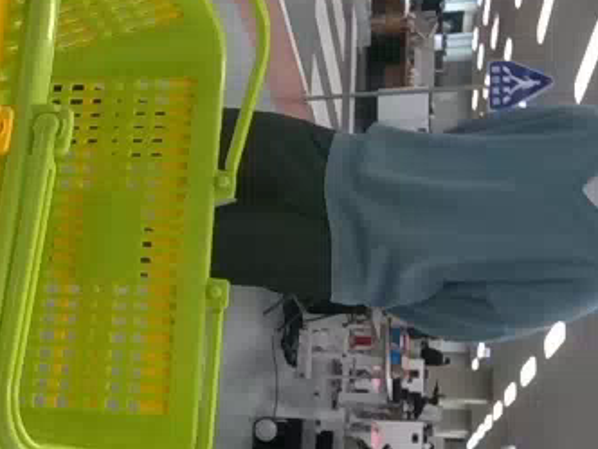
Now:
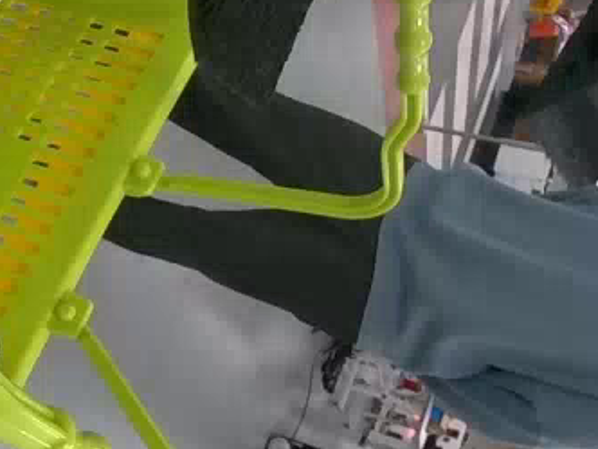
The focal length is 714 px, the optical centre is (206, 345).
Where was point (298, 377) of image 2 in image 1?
[263, 361]
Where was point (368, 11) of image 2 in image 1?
[231, 9]
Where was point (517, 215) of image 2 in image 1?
[431, 153]
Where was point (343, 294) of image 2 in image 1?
[307, 259]
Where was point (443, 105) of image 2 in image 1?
[318, 74]
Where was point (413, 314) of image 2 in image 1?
[371, 258]
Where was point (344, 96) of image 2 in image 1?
[232, 90]
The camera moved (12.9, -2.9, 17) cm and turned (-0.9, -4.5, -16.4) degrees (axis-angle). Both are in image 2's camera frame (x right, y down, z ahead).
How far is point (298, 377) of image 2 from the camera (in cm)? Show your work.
Match in image 1: (263, 361)
Lens distortion: small
With the camera's turn undone = (263, 361) rotated by (0.9, 4.5, 16.4) degrees = (314, 374)
Parallax in x = 314 - 298 = 16 px
Pixels from centre = 314 - 206 = 108 px
Depth = (focal length * move right - pixels from centre * move ahead) / parallax = (714 * 12.9 - 108 * 17) / 16 = (9210.6 - 1836) / 16 = 7374.6 / 16 = 460.9 cm
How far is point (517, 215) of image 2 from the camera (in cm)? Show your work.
Match in image 1: (431, 153)
Lens distortion: small
With the camera's turn undone = (431, 153) rotated by (0.9, 4.5, 16.4) degrees = (544, 217)
Parallax in x = 544 - 517 = 27 px
Pixels from centre = 544 - 206 = 338 px
Depth = (focal length * move right - pixels from centre * move ahead) / parallax = (714 * 12.9 - 338 * 17) / 27 = (9210.6 - 5746) / 27 = 3464.6 / 27 = 128.3 cm
